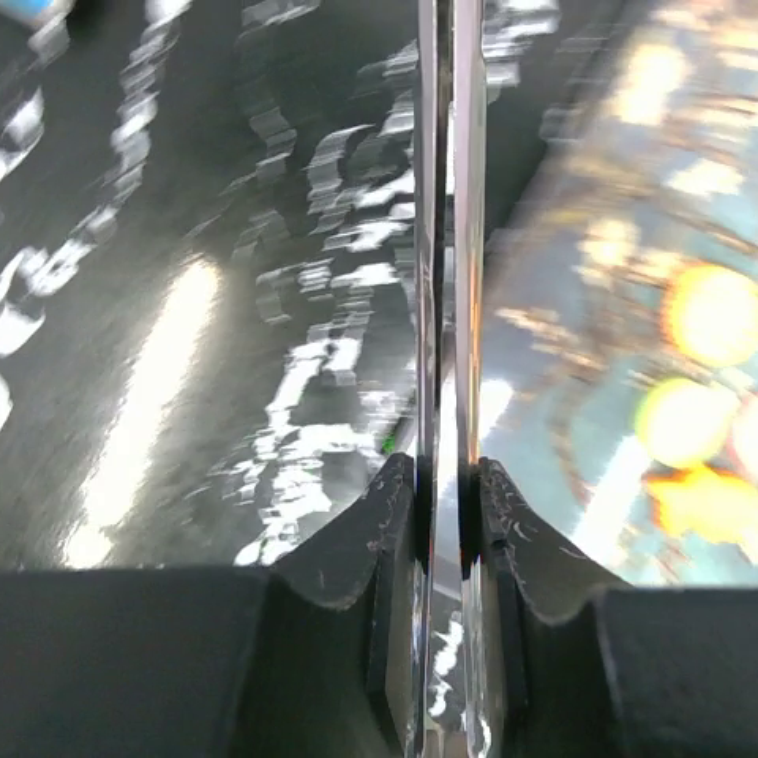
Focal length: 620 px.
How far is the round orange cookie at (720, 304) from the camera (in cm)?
31.3
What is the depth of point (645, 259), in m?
0.302
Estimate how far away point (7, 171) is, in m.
0.241
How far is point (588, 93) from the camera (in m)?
0.285
